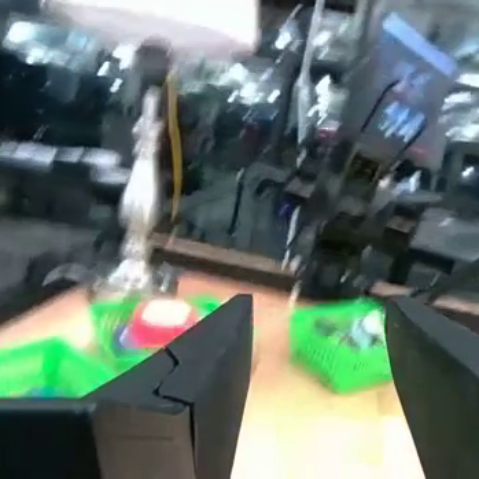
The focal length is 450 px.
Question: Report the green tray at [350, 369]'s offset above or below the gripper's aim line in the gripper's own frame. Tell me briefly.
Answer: 251 mm down in the tool frame.

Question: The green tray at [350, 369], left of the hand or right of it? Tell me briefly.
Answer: Easy: right.

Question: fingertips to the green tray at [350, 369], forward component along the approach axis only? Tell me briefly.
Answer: 316 mm in the pointing direction.

